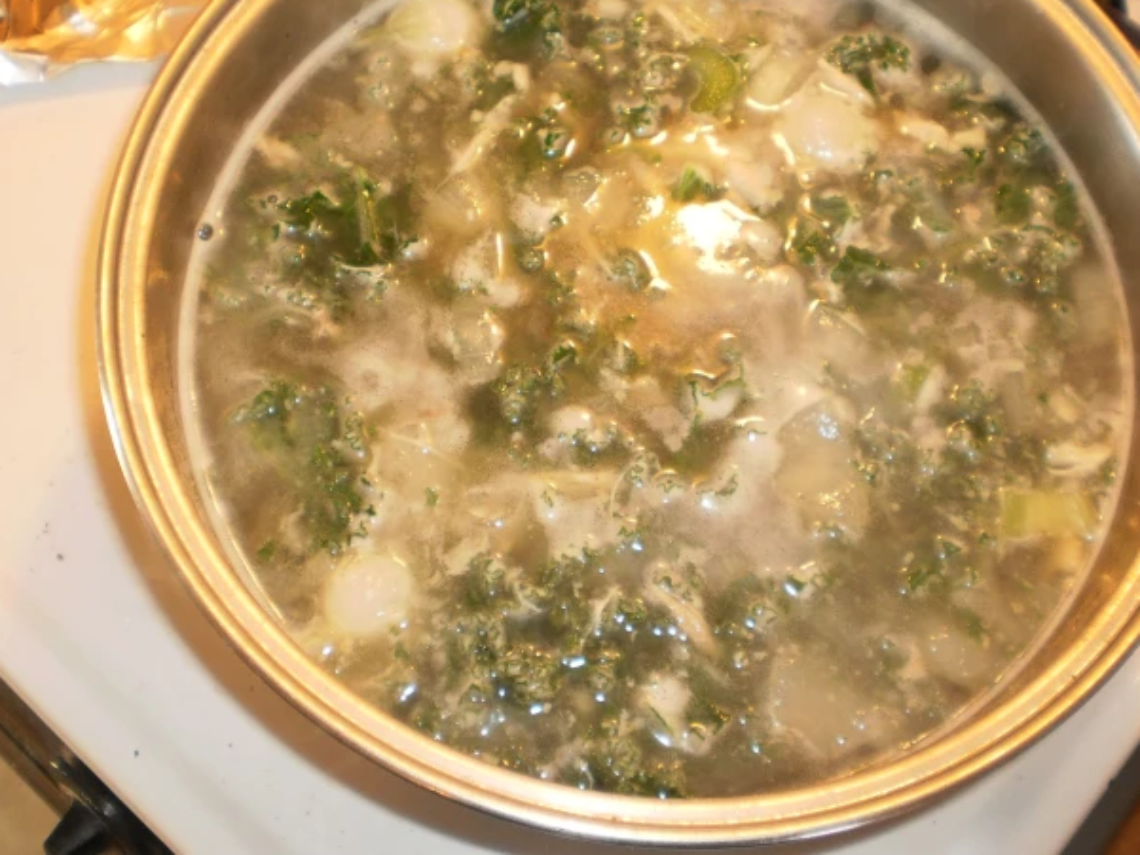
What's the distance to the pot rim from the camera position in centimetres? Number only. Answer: 31.7
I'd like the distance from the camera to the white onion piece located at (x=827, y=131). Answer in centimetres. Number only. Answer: 42.2
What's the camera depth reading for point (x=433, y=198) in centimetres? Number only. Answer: 41.4
